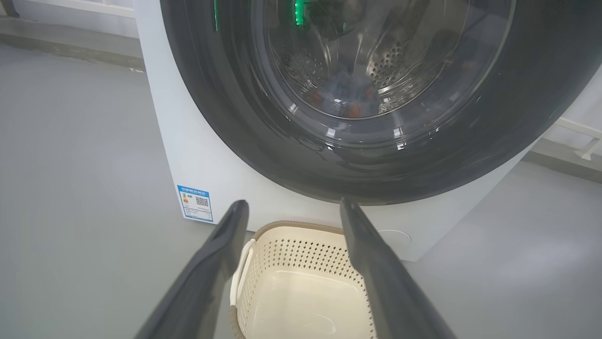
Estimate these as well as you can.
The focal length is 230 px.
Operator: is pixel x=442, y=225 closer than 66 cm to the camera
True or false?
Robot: true
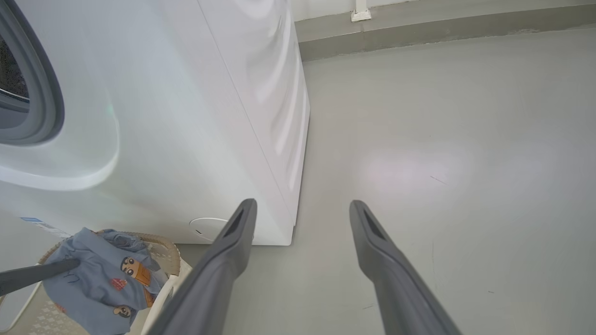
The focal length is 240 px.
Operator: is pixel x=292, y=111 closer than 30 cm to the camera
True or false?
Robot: false
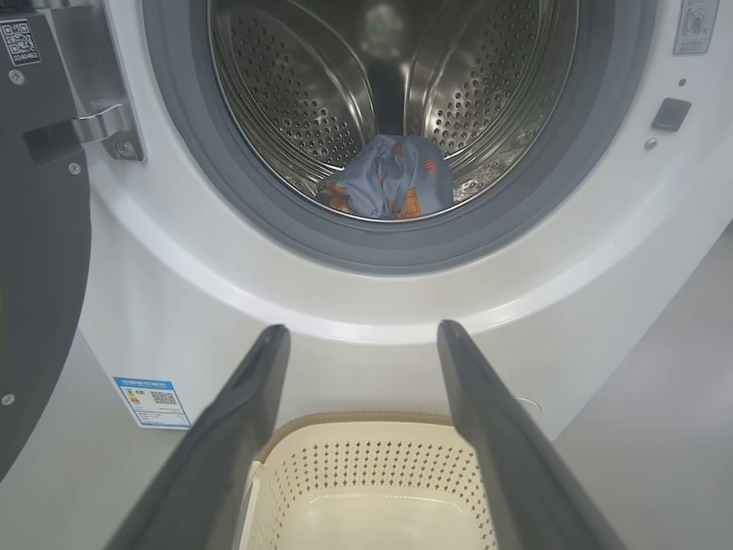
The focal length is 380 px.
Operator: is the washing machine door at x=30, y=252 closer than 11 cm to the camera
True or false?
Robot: false
